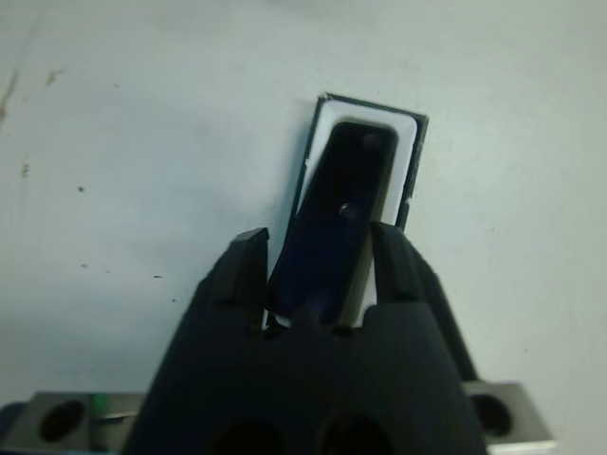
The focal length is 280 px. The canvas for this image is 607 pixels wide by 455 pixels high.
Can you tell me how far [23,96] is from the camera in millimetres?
139

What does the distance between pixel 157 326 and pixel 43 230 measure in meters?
0.075

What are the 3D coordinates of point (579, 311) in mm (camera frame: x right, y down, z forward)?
(142, 36, 147)

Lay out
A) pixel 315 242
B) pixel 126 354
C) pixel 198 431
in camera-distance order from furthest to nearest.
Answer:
pixel 126 354, pixel 315 242, pixel 198 431

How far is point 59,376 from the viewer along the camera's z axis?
13.7 centimetres

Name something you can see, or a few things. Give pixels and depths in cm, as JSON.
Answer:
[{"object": "box", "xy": [410, 156], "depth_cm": 12.5}]

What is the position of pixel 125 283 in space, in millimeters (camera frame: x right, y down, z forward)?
(-93, 20, 139)

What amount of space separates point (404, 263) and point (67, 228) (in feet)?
0.525

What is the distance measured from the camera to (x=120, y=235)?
14.0 cm

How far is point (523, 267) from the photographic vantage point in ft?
0.480

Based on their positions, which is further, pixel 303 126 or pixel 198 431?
pixel 303 126

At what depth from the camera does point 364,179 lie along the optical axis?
122 millimetres

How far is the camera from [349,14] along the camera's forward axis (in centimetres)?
14.5

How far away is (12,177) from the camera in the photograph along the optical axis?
0.454 feet

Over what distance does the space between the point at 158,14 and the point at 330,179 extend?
0.126 meters

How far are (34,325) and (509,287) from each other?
0.243 meters

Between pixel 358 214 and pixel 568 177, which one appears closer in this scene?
pixel 358 214

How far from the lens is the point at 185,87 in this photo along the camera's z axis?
0.141 meters
